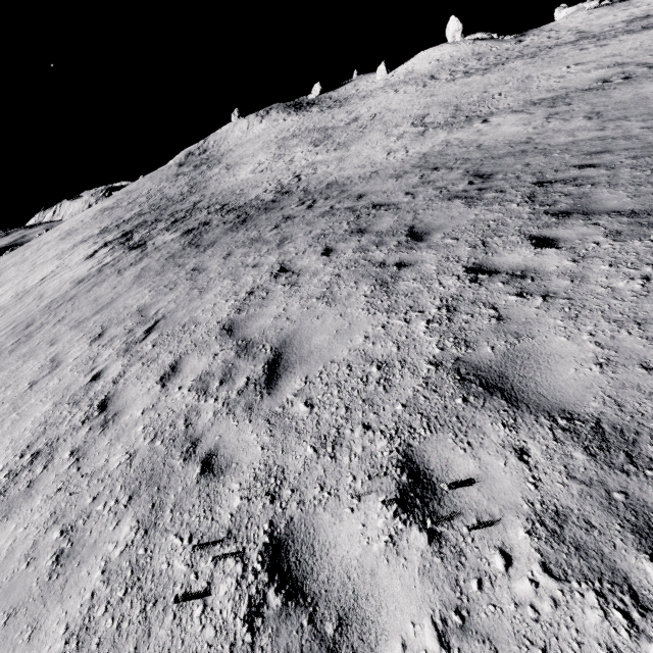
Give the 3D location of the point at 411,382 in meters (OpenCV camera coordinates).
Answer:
(0.83, 0.54, 3.18)

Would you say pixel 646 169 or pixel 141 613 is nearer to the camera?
pixel 141 613

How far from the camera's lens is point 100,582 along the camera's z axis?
102 inches

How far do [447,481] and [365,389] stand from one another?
47.4 inches

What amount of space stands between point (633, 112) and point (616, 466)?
13261 mm

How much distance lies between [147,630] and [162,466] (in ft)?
4.75

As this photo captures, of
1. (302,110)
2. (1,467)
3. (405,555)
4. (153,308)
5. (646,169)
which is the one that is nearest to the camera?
(405,555)

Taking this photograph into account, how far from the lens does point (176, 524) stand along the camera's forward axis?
2.78 meters

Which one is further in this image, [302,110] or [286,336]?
[302,110]

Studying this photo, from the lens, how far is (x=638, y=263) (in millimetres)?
3557

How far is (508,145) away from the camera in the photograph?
11.6 metres

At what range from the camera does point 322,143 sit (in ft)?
105

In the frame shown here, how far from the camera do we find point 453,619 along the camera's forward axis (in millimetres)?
1697

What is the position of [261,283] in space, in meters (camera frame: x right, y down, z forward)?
(-1.39, -0.93, 7.00)

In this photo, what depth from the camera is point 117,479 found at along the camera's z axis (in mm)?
3492

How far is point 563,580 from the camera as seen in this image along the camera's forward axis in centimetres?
168

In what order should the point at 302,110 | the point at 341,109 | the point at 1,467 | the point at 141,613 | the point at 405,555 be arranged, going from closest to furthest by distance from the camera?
1. the point at 405,555
2. the point at 141,613
3. the point at 1,467
4. the point at 341,109
5. the point at 302,110

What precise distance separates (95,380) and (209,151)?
68.5m

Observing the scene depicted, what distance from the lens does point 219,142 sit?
64.7 metres

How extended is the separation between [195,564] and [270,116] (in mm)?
76051

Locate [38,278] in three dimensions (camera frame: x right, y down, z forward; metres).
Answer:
(-17.85, -3.00, 20.22)

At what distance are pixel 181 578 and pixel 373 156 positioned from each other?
21.5 metres

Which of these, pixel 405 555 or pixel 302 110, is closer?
pixel 405 555
